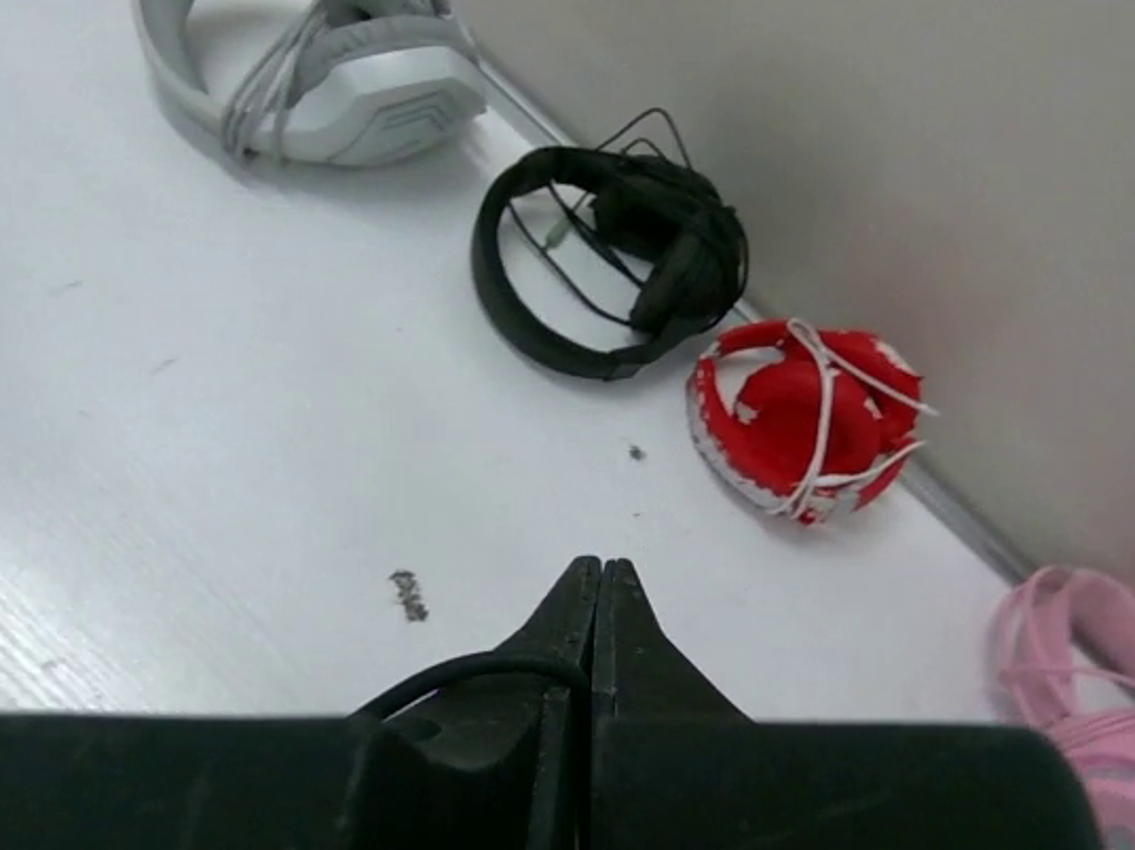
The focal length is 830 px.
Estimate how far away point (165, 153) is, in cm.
48.6
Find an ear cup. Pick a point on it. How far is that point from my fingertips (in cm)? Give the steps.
Where the fingertips would meet: at (600, 578), depth ≈ 14.9 cm
Ear cup: at (368, 39), depth ≈ 45.9 cm
Forward = object depth − fingertip depth = 45.9 − 14.9 = 31.0 cm
Right of the fingertips ≈ -14.2 cm
Down from the fingertips ≈ -26.1 cm
Total distance = √(forward² + right² + down²) = √(31.0² + (-14.2)² + (-26.1)²) = 42.9 cm
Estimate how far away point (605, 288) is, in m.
0.57
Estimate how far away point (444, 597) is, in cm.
42.4
